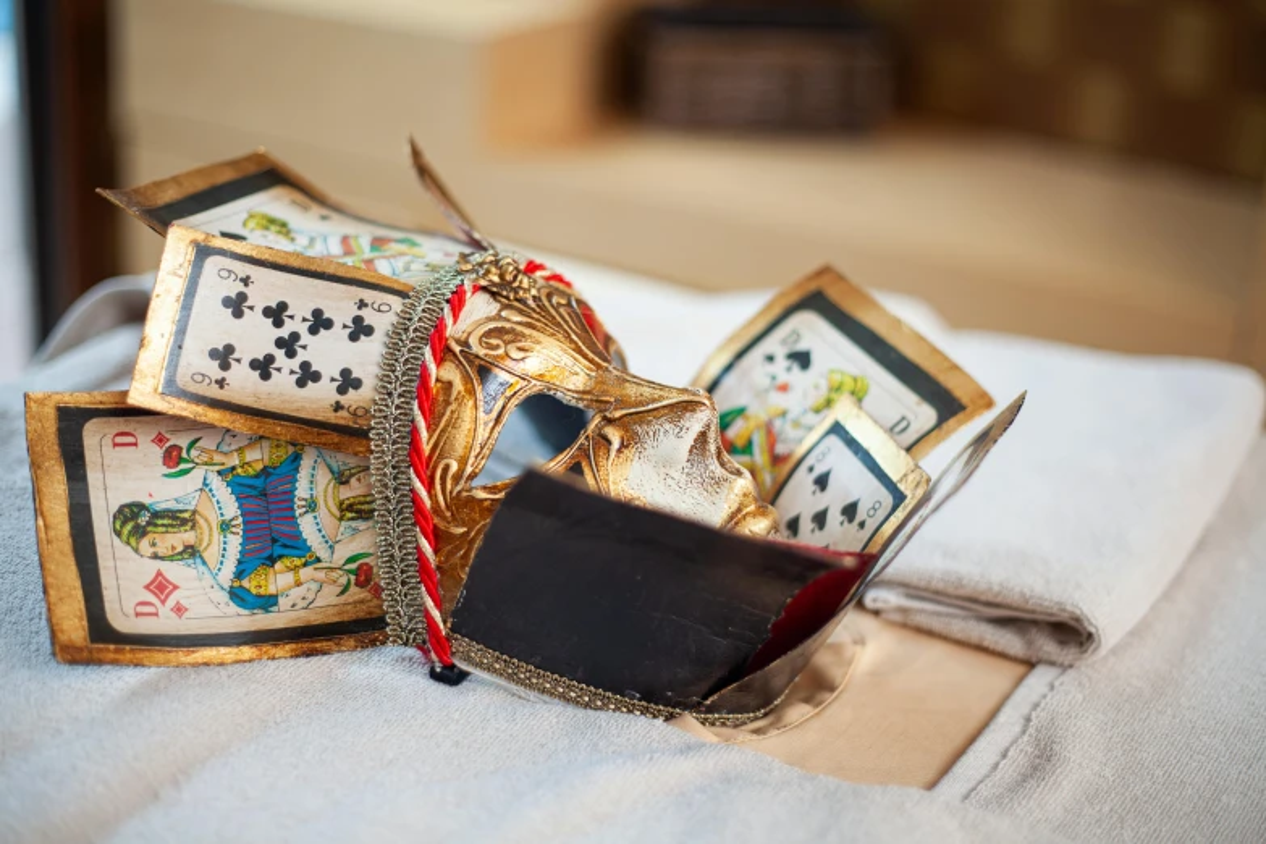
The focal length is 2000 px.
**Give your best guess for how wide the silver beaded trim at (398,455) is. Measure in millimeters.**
11 millimetres

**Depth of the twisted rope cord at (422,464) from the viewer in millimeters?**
598 millimetres

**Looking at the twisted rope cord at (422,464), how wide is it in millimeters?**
6 millimetres

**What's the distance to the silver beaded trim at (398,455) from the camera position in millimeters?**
603 millimetres

